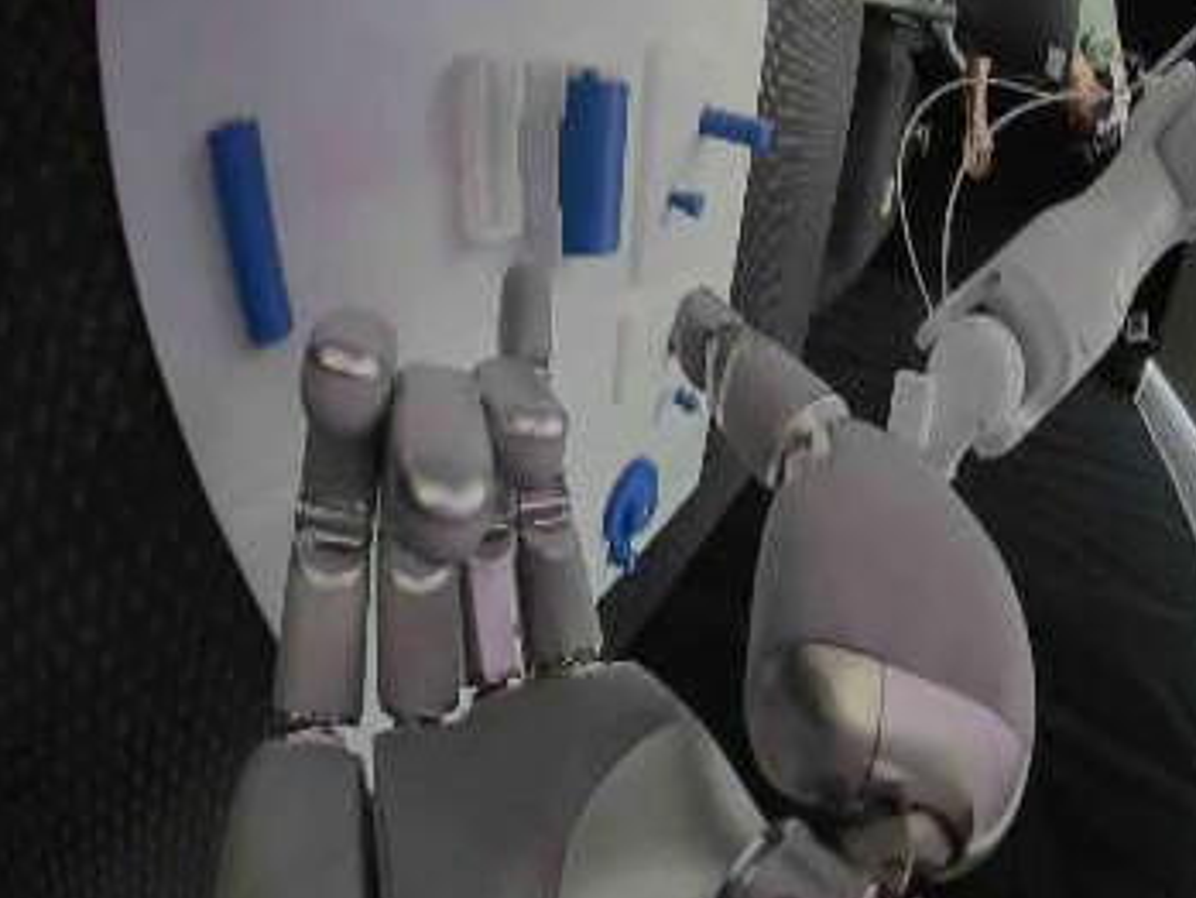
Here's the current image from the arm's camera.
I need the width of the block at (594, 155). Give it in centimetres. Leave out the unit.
2.6
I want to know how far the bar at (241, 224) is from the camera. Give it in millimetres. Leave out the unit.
92
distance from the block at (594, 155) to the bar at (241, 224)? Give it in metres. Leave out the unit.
0.126
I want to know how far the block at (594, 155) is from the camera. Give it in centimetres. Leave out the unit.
17.1
